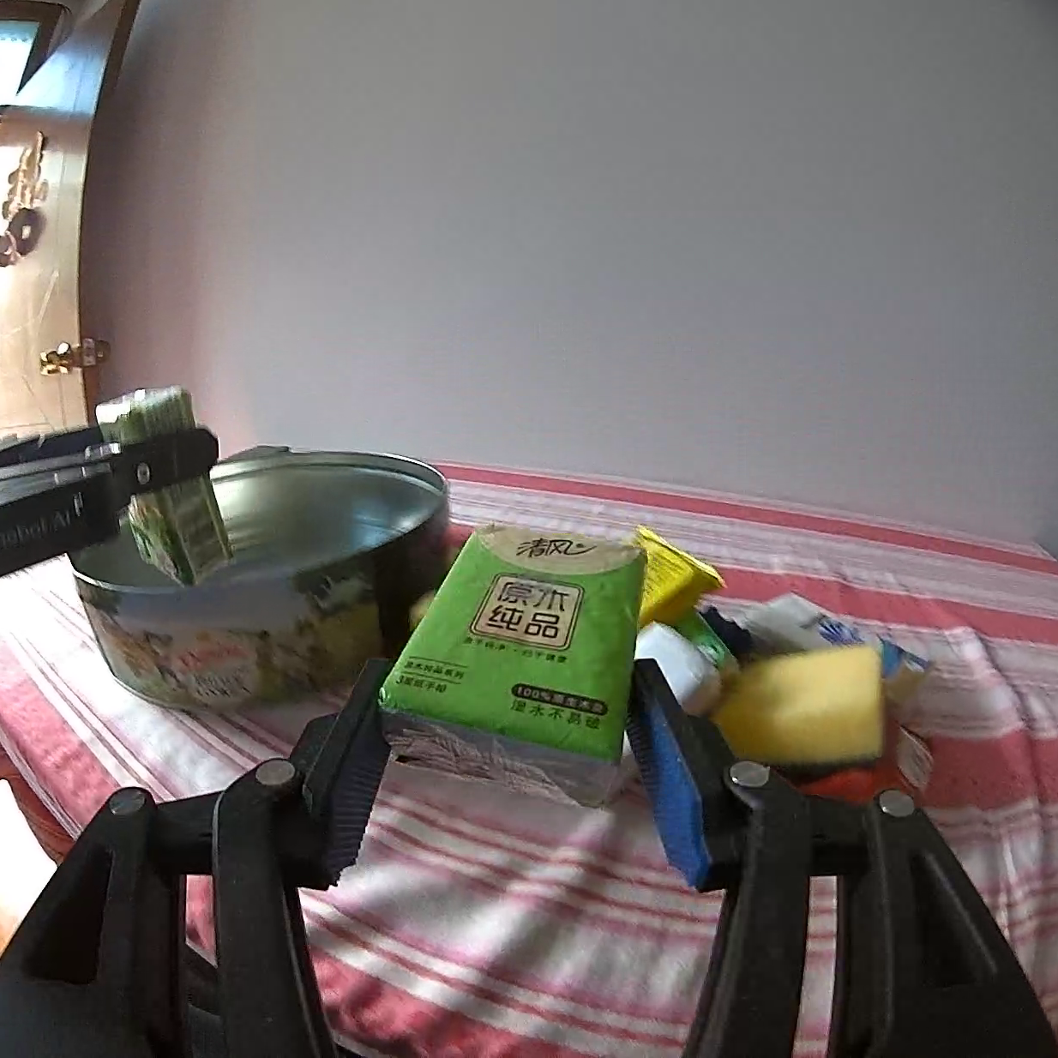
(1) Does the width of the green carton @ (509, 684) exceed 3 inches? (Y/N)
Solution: N
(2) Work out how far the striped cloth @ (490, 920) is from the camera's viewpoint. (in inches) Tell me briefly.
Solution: The z-distance from the camera to the striped cloth @ (490, 920) is 6.0 inches.
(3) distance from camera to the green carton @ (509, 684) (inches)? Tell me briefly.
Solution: In camera coordinates, the green carton @ (509, 684) has a depth of 4.1 inches.
